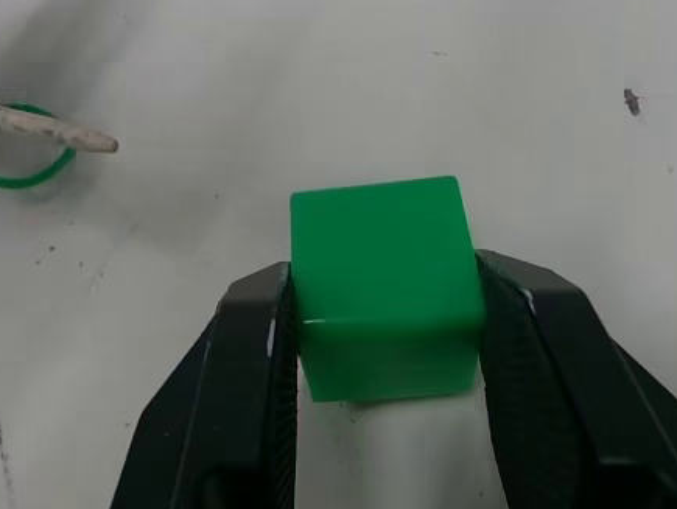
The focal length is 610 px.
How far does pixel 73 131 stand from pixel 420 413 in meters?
0.082

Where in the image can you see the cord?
(17, 184)

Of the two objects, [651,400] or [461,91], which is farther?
[461,91]

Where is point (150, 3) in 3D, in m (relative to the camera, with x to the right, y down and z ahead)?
(-0.058, -0.078, 0.184)

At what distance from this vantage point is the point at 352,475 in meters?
0.106

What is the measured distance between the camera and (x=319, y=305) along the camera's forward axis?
0.089 meters

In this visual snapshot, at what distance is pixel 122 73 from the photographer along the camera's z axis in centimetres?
17.1

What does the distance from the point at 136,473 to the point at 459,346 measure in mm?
49

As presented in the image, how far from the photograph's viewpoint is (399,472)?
10.5 cm

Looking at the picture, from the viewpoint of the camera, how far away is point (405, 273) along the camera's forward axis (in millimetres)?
90

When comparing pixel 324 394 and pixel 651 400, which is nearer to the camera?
pixel 651 400

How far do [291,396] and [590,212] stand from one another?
2.94 inches

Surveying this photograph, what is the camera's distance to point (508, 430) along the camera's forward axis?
83 mm

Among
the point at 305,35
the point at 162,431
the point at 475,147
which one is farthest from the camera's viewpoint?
the point at 305,35

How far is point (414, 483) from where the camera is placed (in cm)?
10.3

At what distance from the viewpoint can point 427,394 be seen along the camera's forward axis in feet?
0.349

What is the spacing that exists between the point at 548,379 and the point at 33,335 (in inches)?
4.47

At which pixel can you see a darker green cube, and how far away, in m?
(386,285), 0.089 m

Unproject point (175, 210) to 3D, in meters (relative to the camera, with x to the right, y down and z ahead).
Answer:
(-0.039, -0.010, 0.143)
